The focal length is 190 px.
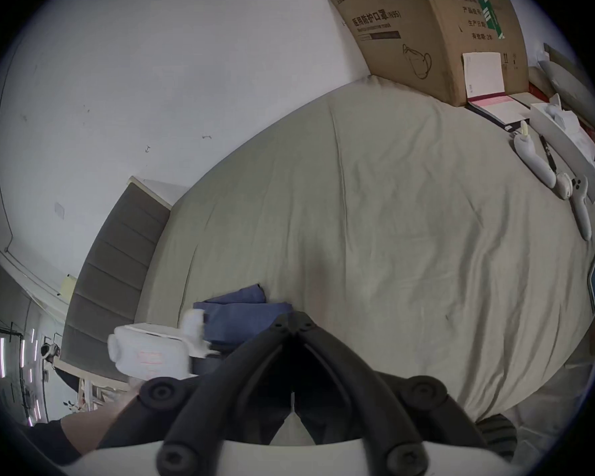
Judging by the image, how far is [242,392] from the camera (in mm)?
48

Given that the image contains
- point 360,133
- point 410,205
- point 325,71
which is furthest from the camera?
point 325,71

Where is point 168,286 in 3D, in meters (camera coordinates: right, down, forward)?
(-0.470, 0.178, 0.574)

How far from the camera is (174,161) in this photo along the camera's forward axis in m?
0.94

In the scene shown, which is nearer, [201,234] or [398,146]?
[398,146]

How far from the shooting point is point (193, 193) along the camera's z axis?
97.1cm

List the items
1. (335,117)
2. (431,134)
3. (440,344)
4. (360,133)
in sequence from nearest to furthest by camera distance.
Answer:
(440,344)
(431,134)
(360,133)
(335,117)

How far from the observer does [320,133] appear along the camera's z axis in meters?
0.54

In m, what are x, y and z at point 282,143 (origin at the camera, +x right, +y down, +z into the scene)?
(-0.054, -0.352, 0.650)

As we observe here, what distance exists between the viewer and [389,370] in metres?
0.18

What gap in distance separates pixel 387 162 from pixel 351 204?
12.7cm

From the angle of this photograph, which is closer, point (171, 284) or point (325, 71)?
point (171, 284)

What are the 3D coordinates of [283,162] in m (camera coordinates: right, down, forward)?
(-0.041, -0.232, 0.555)

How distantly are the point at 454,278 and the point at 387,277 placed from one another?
0.10 meters

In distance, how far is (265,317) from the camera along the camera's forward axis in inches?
11.45

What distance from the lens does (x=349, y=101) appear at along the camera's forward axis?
587 millimetres

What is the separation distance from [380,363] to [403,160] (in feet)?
1.18

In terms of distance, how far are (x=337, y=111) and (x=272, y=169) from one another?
0.33 metres

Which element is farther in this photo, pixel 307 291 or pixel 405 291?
pixel 307 291

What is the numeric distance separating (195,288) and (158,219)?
0.88m

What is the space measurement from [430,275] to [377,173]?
0.737ft

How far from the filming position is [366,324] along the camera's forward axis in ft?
0.75

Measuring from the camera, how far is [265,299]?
12.95 inches
